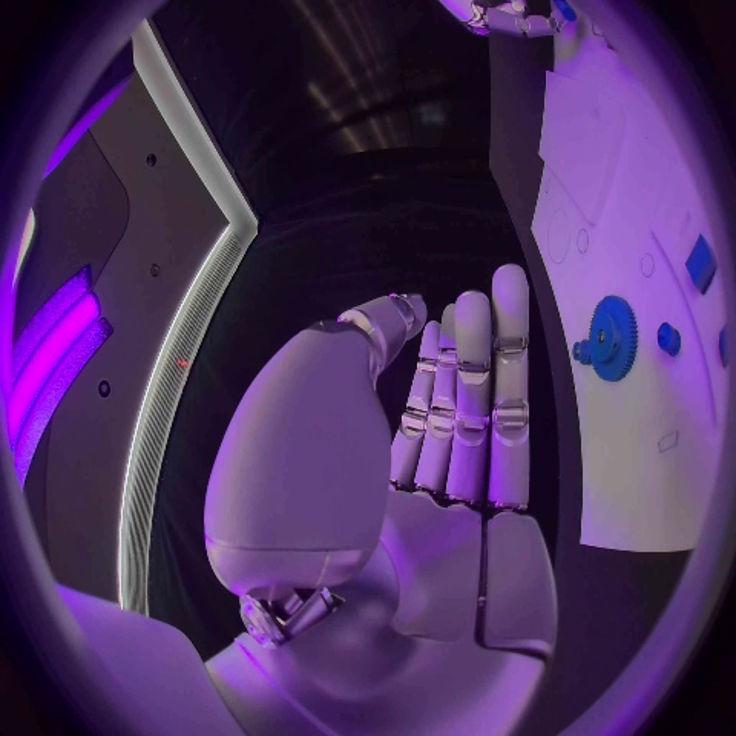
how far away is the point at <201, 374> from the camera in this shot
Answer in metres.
Approximately 1.070 metres.
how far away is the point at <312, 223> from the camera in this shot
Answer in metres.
Approximately 1.209 metres.
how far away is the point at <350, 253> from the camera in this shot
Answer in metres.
Approximately 1.001 metres.
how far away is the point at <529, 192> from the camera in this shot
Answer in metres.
Approximately 0.271 metres.
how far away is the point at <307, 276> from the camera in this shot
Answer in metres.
Approximately 1.040 metres.
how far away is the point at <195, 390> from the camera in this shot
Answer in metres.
Approximately 1.049 metres.
